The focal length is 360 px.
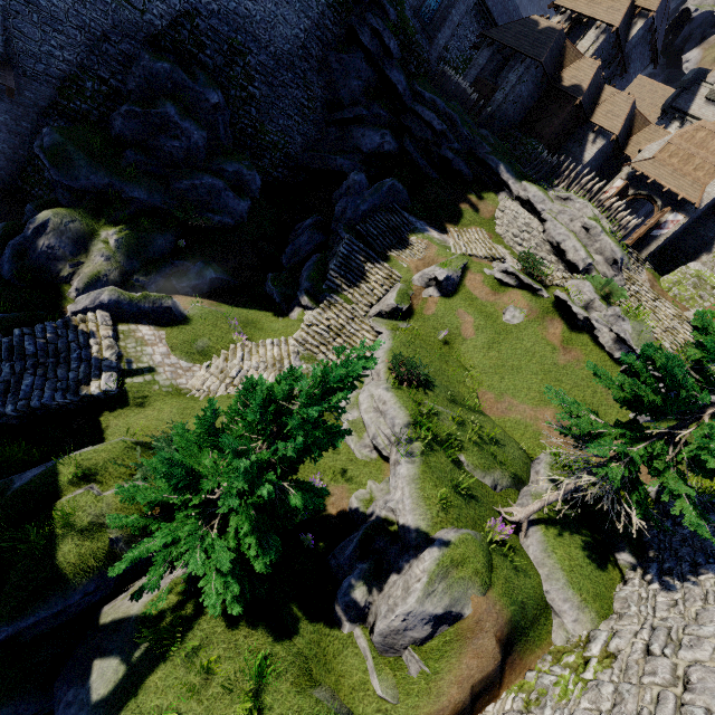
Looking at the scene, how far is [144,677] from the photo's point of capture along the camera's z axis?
23.7 feet

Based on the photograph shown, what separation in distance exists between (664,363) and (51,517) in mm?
14423

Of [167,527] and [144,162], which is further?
[144,162]

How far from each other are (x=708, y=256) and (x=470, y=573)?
1226 inches

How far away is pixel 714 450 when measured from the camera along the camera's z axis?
7.36 m

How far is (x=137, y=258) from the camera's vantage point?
60.1 feet

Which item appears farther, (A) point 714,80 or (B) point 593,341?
(A) point 714,80

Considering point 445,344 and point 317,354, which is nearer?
point 317,354

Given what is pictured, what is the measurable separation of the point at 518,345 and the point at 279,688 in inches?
661

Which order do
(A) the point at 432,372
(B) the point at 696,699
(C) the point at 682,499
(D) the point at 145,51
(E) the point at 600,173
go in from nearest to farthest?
(B) the point at 696,699
(C) the point at 682,499
(A) the point at 432,372
(D) the point at 145,51
(E) the point at 600,173

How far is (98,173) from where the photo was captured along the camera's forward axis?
17.4 m

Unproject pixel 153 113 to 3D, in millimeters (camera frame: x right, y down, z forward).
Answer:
(-10257, -12280, 17984)

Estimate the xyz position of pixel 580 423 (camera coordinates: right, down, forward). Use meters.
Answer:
(5.46, 1.63, 8.76)

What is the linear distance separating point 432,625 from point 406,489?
3.00m

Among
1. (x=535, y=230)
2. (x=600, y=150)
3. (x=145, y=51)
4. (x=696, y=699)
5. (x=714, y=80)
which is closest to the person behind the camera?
(x=696, y=699)

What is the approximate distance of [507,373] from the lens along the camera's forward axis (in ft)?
58.2

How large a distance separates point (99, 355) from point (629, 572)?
18.5 m

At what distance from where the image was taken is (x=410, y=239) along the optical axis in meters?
23.4

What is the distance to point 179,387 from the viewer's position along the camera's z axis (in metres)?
13.8

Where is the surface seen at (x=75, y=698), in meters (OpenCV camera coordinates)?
(-5.60, 6.78, 7.10)

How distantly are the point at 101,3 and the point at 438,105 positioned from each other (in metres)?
19.5

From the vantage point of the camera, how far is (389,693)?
7.80 m

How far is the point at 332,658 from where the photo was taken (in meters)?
8.36
